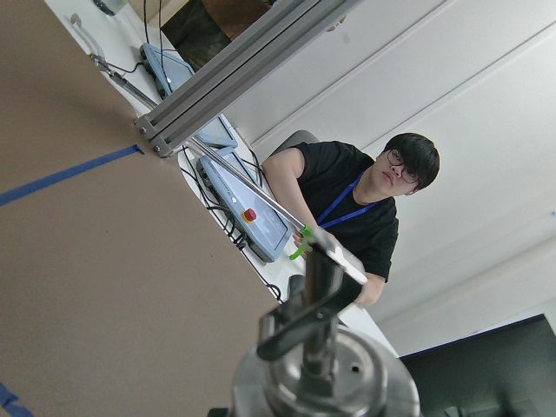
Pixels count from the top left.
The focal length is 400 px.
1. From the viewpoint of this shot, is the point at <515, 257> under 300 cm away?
Yes
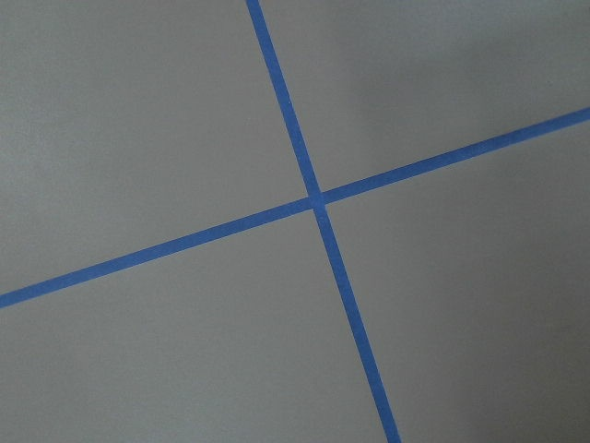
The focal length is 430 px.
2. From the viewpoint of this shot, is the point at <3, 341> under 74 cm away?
Yes
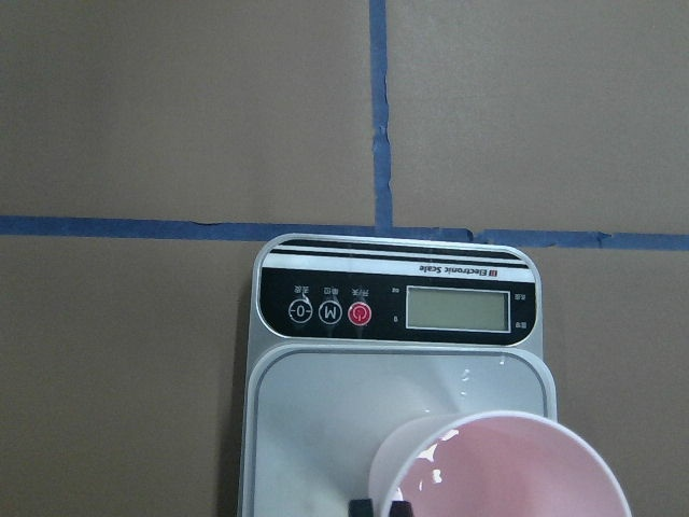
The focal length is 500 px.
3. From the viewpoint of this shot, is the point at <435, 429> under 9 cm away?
No
